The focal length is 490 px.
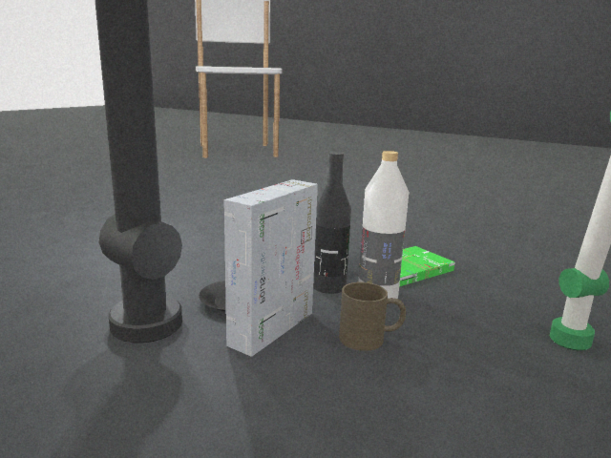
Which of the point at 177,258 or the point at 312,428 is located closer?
the point at 312,428

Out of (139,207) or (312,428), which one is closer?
(312,428)

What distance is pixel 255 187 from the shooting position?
198.6cm

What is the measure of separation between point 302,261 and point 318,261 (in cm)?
15.9

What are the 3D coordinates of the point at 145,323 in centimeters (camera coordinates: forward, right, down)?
(84.8, -28.0, 16.6)

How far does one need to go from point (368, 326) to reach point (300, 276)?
0.512ft

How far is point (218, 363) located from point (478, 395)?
41.2cm

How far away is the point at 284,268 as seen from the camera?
33.81 inches

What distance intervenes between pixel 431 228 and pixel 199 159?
1407 millimetres

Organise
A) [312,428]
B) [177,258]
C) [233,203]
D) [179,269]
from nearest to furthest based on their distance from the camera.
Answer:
[312,428] → [233,203] → [177,258] → [179,269]

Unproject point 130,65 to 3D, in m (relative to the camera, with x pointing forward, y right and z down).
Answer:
(0.734, -0.265, -0.248)

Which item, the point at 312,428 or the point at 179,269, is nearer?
the point at 312,428

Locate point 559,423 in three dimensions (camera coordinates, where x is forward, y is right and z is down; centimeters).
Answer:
(70.5, 35.8, 27.4)

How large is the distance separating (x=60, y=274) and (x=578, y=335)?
1.073m

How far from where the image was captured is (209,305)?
95.5 centimetres

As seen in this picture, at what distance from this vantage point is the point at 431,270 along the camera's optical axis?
3.847ft

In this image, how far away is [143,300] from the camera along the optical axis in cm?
85.5

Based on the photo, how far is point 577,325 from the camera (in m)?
0.889

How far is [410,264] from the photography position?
1190mm

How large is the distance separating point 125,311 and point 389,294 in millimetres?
527

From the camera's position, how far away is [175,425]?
0.663 metres

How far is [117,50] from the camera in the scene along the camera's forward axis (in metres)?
0.723

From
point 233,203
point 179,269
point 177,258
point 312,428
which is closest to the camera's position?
point 312,428
